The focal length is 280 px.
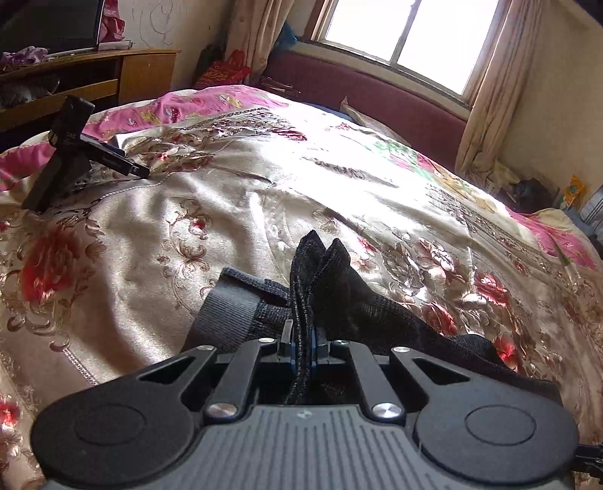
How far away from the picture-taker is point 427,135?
1797 millimetres

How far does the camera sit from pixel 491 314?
0.36m

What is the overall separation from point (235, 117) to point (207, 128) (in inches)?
5.53

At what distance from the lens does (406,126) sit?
5.927 ft

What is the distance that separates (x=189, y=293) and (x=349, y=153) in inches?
22.71

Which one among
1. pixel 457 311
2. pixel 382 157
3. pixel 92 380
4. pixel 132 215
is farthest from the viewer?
pixel 382 157

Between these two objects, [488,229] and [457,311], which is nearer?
[457,311]

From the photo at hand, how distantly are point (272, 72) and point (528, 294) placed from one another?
2.12 m

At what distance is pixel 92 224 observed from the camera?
236 mm

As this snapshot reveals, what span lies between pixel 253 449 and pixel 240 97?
3.349 feet

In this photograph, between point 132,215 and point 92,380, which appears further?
point 132,215

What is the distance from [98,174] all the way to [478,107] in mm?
2239

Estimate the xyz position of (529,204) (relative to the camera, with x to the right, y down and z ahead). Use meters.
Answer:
(1.294, -0.335, 1.212)

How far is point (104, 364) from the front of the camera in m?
0.16

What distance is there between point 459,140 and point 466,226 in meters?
1.62

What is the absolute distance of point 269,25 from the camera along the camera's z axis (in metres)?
1.53

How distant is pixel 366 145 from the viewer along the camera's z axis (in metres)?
0.88

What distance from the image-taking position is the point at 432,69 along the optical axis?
1.71 meters

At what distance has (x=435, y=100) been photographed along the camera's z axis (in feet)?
5.66

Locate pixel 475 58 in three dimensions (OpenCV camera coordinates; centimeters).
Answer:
(139.6, -166.9, 152.0)

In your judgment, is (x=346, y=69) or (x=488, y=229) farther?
(x=346, y=69)

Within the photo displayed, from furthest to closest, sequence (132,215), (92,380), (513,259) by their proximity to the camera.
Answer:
(513,259)
(132,215)
(92,380)

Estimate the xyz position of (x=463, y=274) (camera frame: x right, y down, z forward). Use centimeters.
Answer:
(27.1, 1.9, 42.4)
